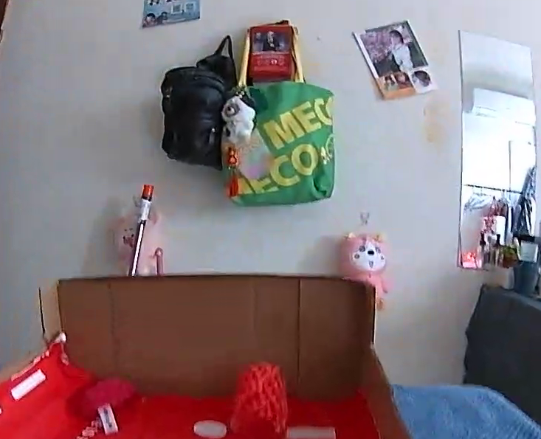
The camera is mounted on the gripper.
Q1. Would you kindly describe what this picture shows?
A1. The picture shows an open cardboard box with a red interior in front of a pale wall, where bags, pictures and a tall mirror are hung and pink toys sit behind the box.

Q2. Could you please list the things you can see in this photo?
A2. I can see a cardboard box with red items inside, a black bag, a tote bag, pink plush toys, pictures on the wall, a mirror and some blue fabric.

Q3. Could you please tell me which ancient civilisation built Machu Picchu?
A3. Machu Picchu was built by the Inca civilisation in the 15th century.

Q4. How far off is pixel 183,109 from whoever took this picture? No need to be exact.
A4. It's 1.3 m away.

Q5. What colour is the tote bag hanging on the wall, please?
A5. The tote bag is green with yellow lettering.

